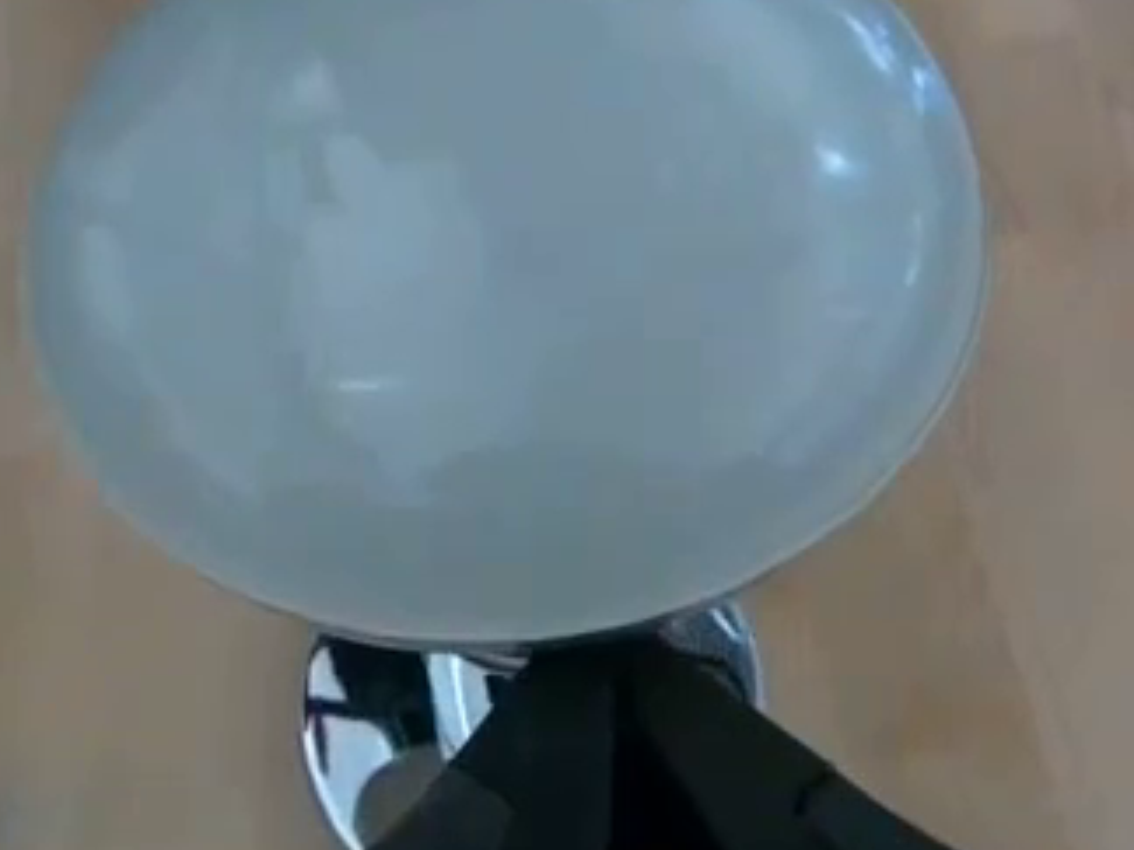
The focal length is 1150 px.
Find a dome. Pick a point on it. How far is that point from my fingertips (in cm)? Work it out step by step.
Where the fingertips would meet: at (599, 668), depth ≈ 10.9 cm
Dome: at (505, 236), depth ≈ 9.9 cm
Ahead = object depth - fingertip depth = 9.9 - 10.9 = -1.0 cm
Right of the fingertips ≈ -0.9 cm
Down from the fingertips ≈ -3.9 cm
Total distance = √(ahead² + right² + down²) = √((-1.0)² + (-0.9)² + (-3.9)²) = 4.1 cm
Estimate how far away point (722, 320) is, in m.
0.095
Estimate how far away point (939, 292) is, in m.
0.097
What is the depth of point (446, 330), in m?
0.096
